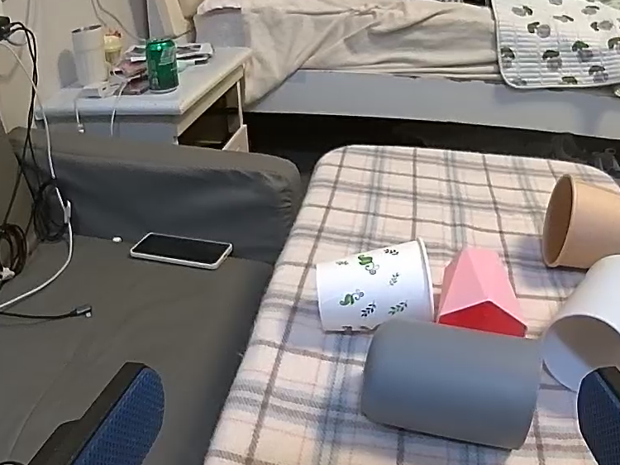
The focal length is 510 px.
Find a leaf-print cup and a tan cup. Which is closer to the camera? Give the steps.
Leaf-print cup: at (376, 287), depth ≈ 35.5 cm
Tan cup: at (592, 223), depth ≈ 41.7 cm
Compare the depths: 35.5 < 41.7
Answer: leaf-print cup
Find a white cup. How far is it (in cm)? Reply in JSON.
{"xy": [601, 328], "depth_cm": 30.7}
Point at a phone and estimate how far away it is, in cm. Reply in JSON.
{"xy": [155, 246], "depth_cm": 79.2}
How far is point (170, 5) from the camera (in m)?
1.33
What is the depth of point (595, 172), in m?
0.65
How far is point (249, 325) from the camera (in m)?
0.67
